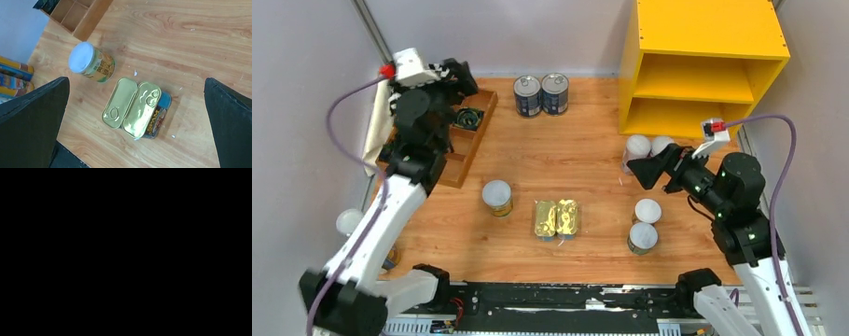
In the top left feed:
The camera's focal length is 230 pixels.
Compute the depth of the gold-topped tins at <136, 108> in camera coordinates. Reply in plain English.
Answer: Along the camera's viewing axis, the gold-topped tins at <136, 108> is 42 cm out.
